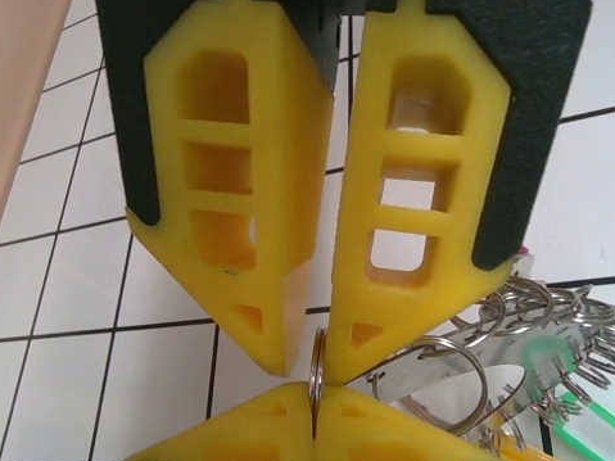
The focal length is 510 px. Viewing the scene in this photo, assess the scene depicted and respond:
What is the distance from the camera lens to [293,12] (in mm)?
71

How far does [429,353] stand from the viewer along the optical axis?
20.8 cm

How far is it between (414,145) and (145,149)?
3.9cm

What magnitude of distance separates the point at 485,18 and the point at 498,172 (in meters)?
0.020

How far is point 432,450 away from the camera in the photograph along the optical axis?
0.225 feet

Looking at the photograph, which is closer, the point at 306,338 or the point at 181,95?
the point at 181,95

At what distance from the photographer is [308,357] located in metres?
0.312

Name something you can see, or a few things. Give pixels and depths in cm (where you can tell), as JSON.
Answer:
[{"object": "keys", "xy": [598, 443], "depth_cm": 22.9}, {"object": "keyring", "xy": [317, 356]}]

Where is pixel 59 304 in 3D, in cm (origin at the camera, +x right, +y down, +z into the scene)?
(-21.4, 6.4, 43.8)

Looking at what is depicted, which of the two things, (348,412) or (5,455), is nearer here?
(348,412)

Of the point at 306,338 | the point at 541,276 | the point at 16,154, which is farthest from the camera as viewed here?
the point at 16,154

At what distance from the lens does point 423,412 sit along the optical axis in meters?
0.270

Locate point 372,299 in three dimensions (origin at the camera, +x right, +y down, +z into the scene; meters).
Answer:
(0.010, 0.011, 0.079)

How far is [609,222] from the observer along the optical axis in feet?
0.869

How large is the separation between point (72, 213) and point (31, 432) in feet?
0.634

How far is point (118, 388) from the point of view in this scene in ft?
1.223

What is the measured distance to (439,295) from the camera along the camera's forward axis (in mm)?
77

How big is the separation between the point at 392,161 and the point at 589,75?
0.950 ft
